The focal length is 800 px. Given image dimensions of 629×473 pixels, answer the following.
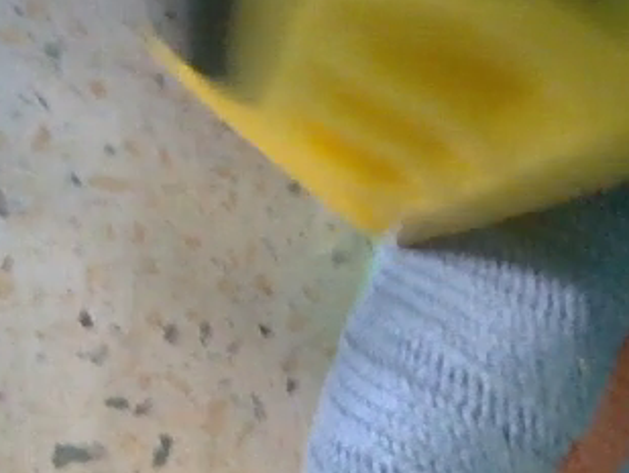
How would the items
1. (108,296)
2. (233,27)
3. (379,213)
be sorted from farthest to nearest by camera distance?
(108,296), (379,213), (233,27)

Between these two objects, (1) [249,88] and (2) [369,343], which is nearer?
(1) [249,88]

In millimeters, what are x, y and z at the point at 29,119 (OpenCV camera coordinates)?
(-35, -14, 105)

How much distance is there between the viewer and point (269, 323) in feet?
0.361

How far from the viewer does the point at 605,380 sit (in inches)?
3.23

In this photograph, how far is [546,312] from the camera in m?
0.081

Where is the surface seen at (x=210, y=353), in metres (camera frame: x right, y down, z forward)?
(-0.013, 0.016, 0.107)

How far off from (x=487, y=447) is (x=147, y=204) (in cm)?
5.5

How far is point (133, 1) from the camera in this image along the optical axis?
11.1 centimetres

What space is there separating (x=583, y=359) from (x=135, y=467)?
0.057 metres

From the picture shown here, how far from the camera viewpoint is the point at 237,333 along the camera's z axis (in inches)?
4.26

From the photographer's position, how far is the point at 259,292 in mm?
110

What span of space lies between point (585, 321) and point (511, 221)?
1.3cm

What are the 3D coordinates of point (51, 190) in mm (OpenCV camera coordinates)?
(-32, -5, 104)

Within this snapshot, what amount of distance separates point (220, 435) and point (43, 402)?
0.87 inches

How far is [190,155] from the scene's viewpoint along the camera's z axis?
0.110 meters

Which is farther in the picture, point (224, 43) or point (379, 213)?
point (379, 213)

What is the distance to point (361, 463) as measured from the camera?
80 mm

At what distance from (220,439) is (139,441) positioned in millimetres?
10

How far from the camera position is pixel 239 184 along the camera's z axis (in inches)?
4.39

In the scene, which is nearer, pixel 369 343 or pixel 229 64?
pixel 229 64

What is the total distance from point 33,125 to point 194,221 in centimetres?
2.3

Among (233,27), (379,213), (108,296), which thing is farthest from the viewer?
(108,296)
